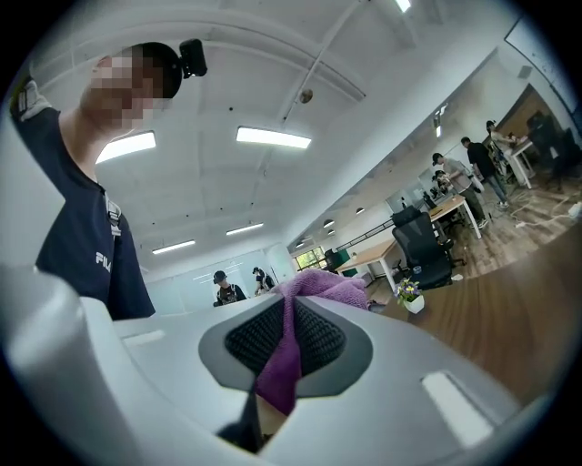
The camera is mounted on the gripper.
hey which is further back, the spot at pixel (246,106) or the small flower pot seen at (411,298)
The spot at pixel (246,106).
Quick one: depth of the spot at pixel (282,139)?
1.84 m.
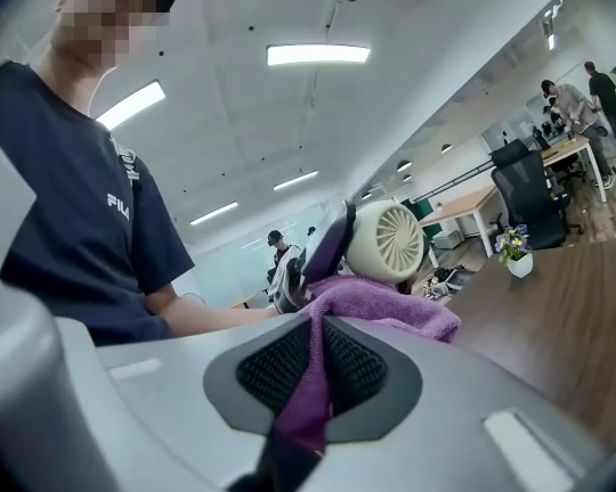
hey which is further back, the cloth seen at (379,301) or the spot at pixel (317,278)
The spot at pixel (317,278).
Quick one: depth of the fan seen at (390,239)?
0.12 m.
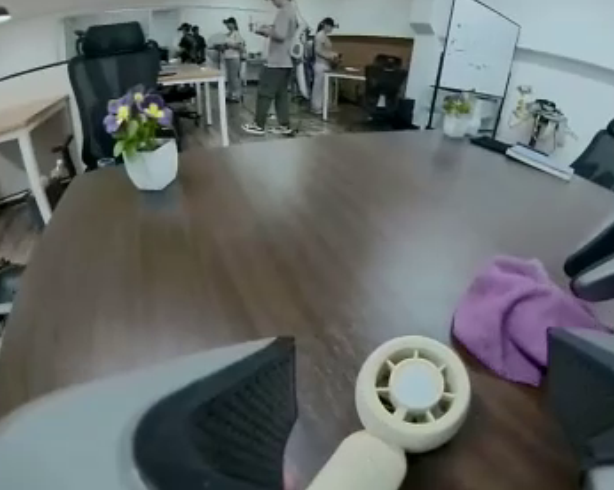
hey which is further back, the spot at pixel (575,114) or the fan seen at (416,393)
The spot at pixel (575,114).
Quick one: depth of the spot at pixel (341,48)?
4.54 m.
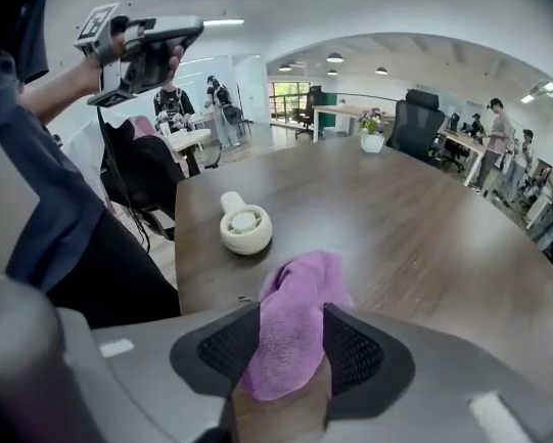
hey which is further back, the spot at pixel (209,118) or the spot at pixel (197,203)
The spot at pixel (209,118).
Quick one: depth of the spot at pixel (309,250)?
0.22 m.
